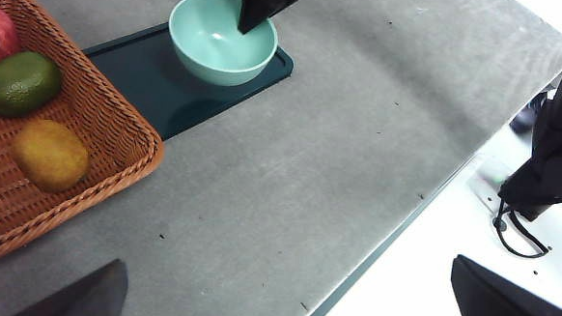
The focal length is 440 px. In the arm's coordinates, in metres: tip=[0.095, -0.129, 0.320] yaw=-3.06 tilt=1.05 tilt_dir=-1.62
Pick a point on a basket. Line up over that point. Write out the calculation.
Basket: pixel (109, 115)
Spot straight below the gripper: below the image
Gap right in the image ~ -0.140 m
Gap up in the image ~ 0.269 m
Image right, in the arm's axes = (cos(yaw), sin(yaw)) = (cos(-3.06), sin(-3.06)) = (-0.997, -0.082)
Image up, in the arm's axes = (-sin(yaw), cos(yaw)) = (0.082, -0.997)
Move = gap right * image right + gap up * image up = -0.140 * (-0.997, -0.082) + 0.269 * (0.082, -0.997) = (0.162, -0.257) m
Goal = tip + move = (0.095, -0.129) + (0.162, -0.257) = (0.257, -0.386) m
Length of the move = sqrt(0.162**2 + (-0.257)**2) = 0.304 m
Lined up already (within 0.02 m)? 0.304 >= 0.02, so no
